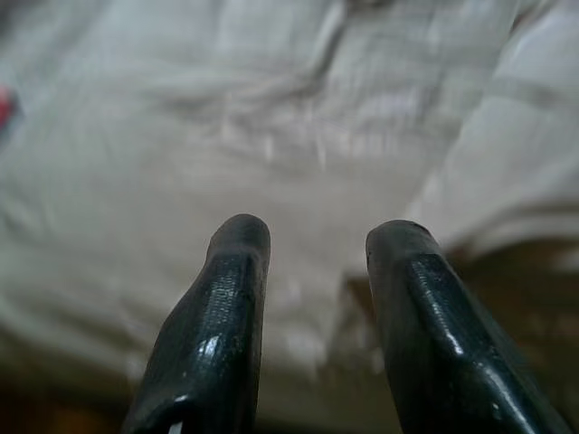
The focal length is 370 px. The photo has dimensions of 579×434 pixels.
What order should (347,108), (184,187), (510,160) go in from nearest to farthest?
(510,160), (184,187), (347,108)

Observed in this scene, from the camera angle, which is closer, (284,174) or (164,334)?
(164,334)

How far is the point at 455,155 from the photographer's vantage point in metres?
0.317

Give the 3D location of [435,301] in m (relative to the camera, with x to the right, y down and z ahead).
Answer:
(0.024, 0.014, 0.063)

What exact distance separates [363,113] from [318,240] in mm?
175

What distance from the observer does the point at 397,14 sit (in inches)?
19.85

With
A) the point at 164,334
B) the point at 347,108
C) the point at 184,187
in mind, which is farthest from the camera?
the point at 347,108

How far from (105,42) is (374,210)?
397mm

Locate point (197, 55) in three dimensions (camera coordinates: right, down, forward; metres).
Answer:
(-0.124, -0.203, 0.457)

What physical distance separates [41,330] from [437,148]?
0.425 metres

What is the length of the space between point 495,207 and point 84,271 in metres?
0.336

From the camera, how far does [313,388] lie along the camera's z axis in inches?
11.55

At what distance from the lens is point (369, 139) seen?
0.408 meters

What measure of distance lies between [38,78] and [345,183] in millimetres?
382

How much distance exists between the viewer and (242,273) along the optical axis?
0.068 metres

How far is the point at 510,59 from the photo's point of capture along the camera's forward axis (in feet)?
1.230

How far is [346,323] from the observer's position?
0.921ft

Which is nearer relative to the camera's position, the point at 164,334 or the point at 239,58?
the point at 164,334

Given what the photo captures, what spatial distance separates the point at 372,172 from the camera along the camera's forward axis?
0.386 meters

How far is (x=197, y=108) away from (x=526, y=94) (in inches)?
12.85

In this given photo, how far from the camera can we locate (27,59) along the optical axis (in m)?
0.439

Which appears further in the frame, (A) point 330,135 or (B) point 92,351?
(A) point 330,135

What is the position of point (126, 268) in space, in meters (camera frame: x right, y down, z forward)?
(-0.153, 0.045, 0.327)
